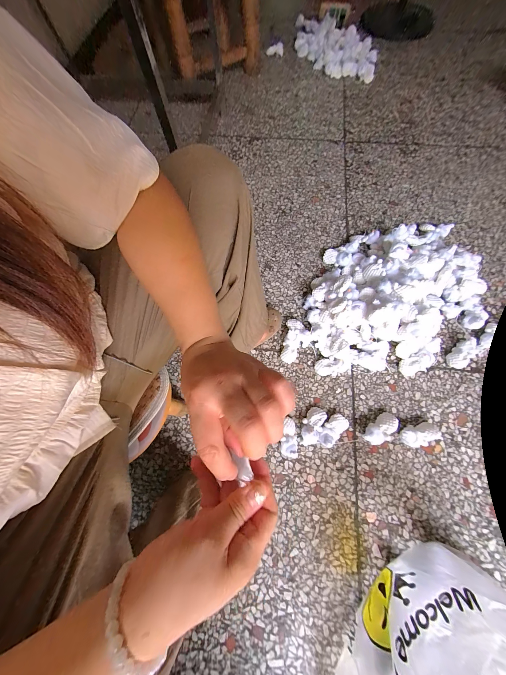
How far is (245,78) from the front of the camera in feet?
3.676

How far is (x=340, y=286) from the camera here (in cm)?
59.0

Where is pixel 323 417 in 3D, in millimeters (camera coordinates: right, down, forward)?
(172, 197, 532)

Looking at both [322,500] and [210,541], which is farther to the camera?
[322,500]

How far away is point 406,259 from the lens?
2.109ft

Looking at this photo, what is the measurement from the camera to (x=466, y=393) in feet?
1.868

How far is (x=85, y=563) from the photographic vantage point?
0.221 m

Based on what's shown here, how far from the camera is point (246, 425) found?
0.140 metres

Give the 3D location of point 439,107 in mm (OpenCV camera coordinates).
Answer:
(931, -1147, 1083)

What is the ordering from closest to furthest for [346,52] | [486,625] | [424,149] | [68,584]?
[68,584], [486,625], [424,149], [346,52]

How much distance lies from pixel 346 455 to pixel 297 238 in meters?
0.673

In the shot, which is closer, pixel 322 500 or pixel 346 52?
pixel 322 500

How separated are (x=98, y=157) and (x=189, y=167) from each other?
0.136 m

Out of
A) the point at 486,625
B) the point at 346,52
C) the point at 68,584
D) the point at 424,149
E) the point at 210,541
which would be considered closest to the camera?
the point at 210,541

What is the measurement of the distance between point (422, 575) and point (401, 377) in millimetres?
382

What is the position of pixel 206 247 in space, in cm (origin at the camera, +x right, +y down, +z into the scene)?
(-6.4, -12.4, 29.9)

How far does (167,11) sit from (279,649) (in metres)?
1.906

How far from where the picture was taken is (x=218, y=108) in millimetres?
979

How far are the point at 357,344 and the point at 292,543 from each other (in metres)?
0.487

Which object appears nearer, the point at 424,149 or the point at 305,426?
the point at 305,426

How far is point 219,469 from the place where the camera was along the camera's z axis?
159 mm

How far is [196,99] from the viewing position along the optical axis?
1021mm

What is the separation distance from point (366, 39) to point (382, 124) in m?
0.679
